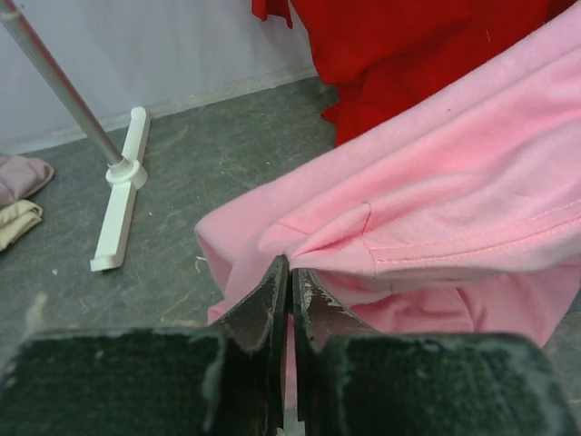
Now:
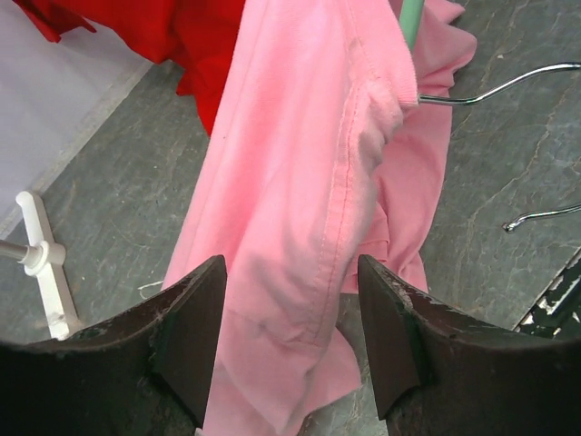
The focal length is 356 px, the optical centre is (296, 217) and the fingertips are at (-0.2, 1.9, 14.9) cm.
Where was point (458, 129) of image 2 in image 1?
[571, 316]
